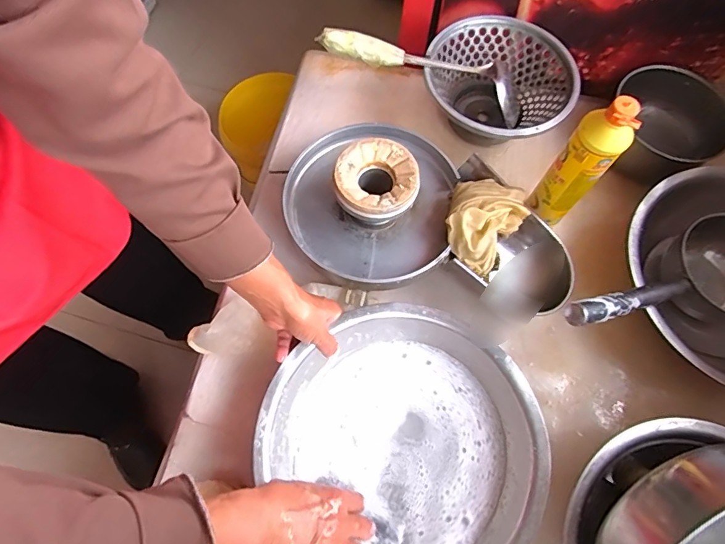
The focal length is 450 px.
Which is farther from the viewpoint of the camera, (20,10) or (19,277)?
(19,277)

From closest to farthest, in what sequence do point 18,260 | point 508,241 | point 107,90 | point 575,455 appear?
1. point 107,90
2. point 18,260
3. point 575,455
4. point 508,241

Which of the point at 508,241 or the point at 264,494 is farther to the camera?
the point at 508,241

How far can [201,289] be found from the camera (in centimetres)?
102.1

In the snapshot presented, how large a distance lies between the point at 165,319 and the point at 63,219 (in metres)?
0.488

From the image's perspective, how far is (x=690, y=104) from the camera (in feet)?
2.333

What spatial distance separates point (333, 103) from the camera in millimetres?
757

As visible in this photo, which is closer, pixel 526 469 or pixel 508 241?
pixel 526 469

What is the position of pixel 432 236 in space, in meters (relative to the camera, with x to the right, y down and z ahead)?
(0.097, -0.050, 0.626)

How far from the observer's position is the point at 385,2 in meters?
1.984

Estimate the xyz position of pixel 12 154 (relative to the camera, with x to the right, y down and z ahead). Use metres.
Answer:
(-0.361, -0.121, 0.463)

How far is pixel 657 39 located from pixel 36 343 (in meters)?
1.128

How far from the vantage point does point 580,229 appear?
2.281ft

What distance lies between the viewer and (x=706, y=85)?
27.68 inches

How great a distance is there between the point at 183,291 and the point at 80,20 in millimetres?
813

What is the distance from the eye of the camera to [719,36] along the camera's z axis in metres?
0.661

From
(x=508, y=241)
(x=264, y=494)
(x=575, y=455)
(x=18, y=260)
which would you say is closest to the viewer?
(x=264, y=494)

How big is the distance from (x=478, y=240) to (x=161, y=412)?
894 millimetres

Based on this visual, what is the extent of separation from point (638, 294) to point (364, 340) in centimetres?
32.4

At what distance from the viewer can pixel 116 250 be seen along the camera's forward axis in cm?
64.4

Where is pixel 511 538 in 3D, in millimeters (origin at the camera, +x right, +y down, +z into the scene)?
(156, 279, 470)

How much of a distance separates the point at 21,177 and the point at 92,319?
0.725 m

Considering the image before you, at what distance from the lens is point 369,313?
549 millimetres
